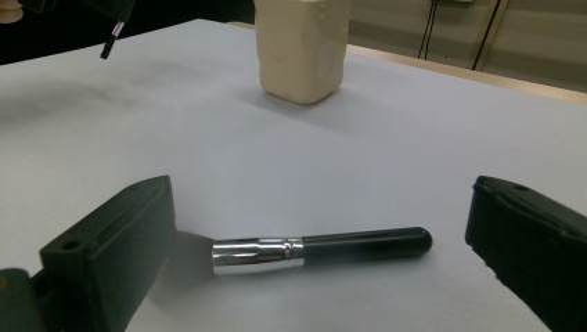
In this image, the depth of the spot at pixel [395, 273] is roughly 6.9 inches.
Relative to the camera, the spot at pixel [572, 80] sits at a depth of 46.3 inches.
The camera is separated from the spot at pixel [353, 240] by 7.0 inches.
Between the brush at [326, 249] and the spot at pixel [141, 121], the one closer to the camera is the brush at [326, 249].
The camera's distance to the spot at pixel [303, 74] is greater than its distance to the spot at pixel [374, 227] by 4.2 inches.
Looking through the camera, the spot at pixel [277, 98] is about 13.9 inches away.
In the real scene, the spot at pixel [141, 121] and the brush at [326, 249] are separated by 9.8 inches, point to point.
